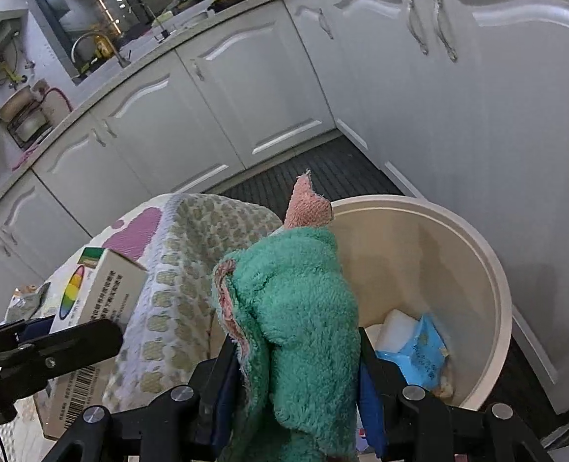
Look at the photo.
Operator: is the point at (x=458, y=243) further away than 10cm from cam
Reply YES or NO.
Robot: YES.
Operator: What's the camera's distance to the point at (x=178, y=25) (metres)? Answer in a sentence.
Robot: The range from the camera to the point at (x=178, y=25) is 1.272m.
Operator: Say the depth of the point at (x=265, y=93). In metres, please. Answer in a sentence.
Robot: Seen from the camera, the point at (x=265, y=93) lies at a depth of 1.200m.
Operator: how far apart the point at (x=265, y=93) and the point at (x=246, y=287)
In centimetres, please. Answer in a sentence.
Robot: Measured in 3D, the distance from the point at (x=265, y=93) to the point at (x=246, y=287) is 125.5cm.
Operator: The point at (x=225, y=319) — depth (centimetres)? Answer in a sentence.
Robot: Looking through the camera, the point at (x=225, y=319) is about 10.0cm away.
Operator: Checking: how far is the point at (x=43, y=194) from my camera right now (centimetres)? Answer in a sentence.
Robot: The distance from the camera to the point at (x=43, y=194) is 114.4cm.
